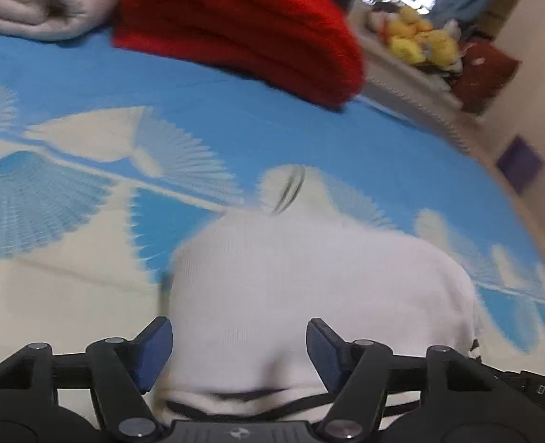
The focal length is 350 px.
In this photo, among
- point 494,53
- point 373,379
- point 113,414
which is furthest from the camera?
point 494,53

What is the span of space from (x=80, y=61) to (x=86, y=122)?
208 millimetres

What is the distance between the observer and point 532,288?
73.6cm

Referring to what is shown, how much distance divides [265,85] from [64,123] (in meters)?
0.474

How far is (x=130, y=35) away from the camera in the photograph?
1.955 ft

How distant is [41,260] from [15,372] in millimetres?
228

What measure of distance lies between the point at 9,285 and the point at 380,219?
0.522 meters

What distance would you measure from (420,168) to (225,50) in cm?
54.6

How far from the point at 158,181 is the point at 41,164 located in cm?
13.8

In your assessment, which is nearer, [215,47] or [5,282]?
[5,282]

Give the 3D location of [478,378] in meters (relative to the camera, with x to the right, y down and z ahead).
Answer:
(0.055, 0.040, 0.074)

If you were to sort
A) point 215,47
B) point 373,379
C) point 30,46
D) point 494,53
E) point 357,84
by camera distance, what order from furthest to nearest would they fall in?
point 494,53 → point 357,84 → point 215,47 → point 30,46 → point 373,379

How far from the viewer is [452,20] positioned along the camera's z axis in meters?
1.529

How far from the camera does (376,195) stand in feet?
2.026

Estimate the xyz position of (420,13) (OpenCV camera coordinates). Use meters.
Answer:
(0.703, -0.965, 1.321)

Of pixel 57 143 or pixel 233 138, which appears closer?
pixel 57 143

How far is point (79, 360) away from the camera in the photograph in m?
0.080

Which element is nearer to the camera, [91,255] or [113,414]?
[113,414]

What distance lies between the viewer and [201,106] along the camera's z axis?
55.7cm

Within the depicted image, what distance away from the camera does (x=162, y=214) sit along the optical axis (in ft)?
1.182

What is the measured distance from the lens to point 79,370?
0.253ft

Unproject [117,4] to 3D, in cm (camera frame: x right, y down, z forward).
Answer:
(-30.4, -45.3, 56.8)

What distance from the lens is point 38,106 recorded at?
379 mm
